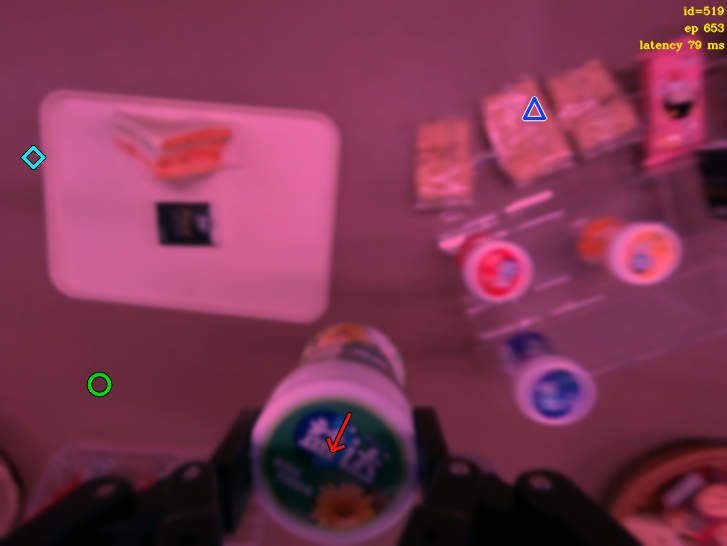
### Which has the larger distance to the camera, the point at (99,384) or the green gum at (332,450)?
the point at (99,384)

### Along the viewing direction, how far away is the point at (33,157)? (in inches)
22 inches

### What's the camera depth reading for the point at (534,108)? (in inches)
19 inches

